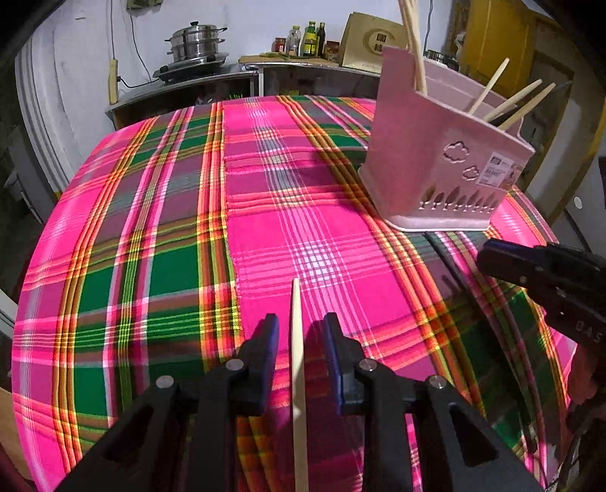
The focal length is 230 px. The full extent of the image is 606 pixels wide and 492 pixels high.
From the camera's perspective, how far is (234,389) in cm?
7.0

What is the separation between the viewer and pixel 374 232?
0.17m

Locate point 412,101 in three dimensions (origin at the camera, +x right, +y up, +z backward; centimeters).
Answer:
(7.4, 10.5, -11.4)

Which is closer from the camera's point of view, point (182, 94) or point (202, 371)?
point (202, 371)

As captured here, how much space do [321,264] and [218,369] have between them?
0.325ft

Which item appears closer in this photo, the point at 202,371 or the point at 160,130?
the point at 202,371

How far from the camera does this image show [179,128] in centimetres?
29.0

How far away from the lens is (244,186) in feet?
0.65

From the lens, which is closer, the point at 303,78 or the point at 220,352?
the point at 220,352

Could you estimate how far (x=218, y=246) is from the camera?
0.16 meters

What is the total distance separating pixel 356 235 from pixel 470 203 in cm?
11.9

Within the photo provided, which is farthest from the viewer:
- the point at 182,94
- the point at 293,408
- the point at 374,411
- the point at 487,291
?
the point at 182,94

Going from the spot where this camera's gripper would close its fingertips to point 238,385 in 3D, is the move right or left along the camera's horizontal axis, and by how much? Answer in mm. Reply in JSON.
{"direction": "left", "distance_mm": 21}

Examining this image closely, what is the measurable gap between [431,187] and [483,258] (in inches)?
2.55

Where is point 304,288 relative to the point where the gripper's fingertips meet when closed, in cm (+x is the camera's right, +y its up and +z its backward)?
(0.3, 1.7, -1.3)

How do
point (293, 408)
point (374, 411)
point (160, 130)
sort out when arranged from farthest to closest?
point (160, 130) > point (293, 408) > point (374, 411)

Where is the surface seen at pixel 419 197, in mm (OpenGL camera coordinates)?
(92, 47, -157)

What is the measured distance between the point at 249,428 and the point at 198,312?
2.90 inches

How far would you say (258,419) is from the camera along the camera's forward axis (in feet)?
0.32

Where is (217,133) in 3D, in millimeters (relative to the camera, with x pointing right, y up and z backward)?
(-113, 173, -271)

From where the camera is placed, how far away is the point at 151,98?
77.1 cm

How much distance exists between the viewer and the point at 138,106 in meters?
0.77

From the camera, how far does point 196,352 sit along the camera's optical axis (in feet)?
0.37

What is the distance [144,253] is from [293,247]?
0.12 meters

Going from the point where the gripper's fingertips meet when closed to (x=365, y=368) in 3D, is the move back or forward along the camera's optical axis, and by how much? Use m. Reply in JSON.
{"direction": "back", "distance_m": 0.055}

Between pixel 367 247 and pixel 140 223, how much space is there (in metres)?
0.19

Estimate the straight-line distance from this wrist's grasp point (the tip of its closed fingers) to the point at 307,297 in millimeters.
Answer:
16
